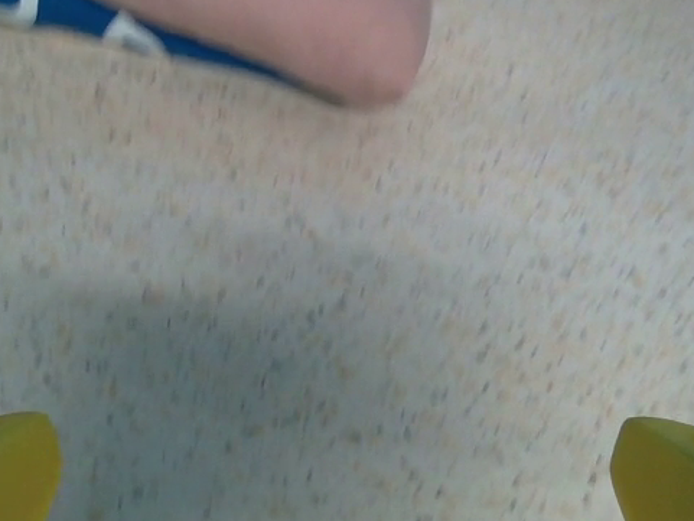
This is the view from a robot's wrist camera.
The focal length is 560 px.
i need the depth for the surface at (18, 357)
(Unit: centimetres)
Answer:
I'd estimate 17.3 centimetres.
i need the depth for the surface at (469, 345)
(Unit: centimetres)
Answer:
I'd estimate 20.5 centimetres.
i need the depth for the surface at (9, 136)
(Unit: centimetres)
Answer:
I'd estimate 21.2 centimetres.
i need the depth for the surface at (481, 221)
(Unit: centimetres)
Answer:
I'd estimate 23.4 centimetres.
i need the depth for the surface at (10, 345)
(Unit: centimetres)
Answer:
I'd estimate 17.4 centimetres.
i need the depth for the surface at (550, 113)
(Unit: centimetres)
Answer:
I'd estimate 27.5 centimetres.
